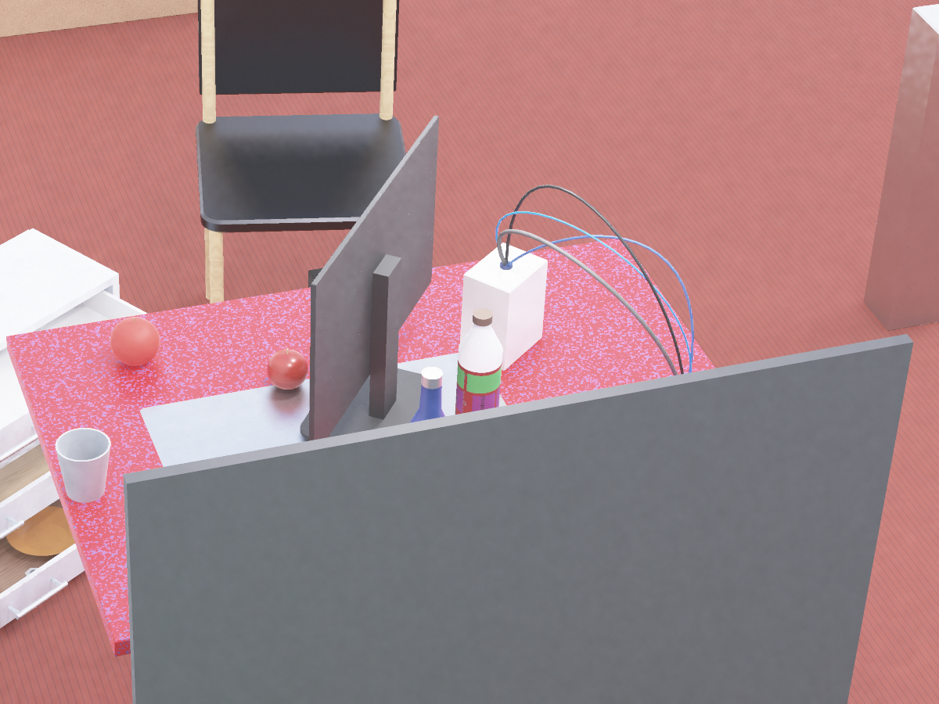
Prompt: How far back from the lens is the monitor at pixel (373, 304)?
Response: 3.86 m

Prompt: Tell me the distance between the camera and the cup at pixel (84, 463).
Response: 3.74 m

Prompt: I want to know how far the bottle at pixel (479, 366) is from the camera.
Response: 3.88 m

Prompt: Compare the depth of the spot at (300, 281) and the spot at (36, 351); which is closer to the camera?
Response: the spot at (36, 351)

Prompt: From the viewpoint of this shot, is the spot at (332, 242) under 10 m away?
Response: yep

